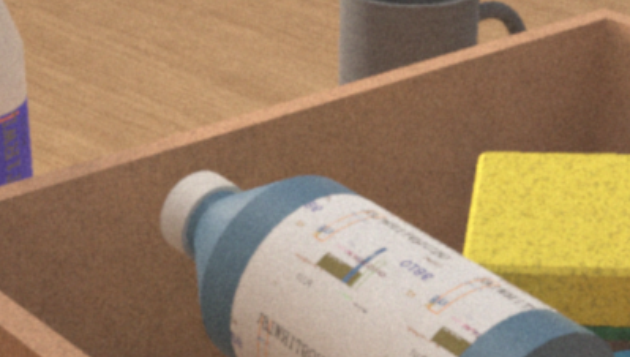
What is the true 3D distance from the bottle located at column 393, row 341 to the sponge located at column 626, row 240? Answer in cm. Return JSON.

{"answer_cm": 12.5}

30 centimetres: is the bottle located at column 393, row 341 farther than that from the camera? Return JSON.

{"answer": true}

Along the viewing direction, how far away is the sponge located at column 626, row 240? Answer in cm. Return JSON.

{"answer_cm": 52.5}

How far from the camera would you say point column 247, row 315 is? Answer in cm. Return JSON.

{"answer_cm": 47.7}

Please report the distance between the lens and point column 329, row 75. Answer in cm. Return JSON.

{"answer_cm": 282.9}

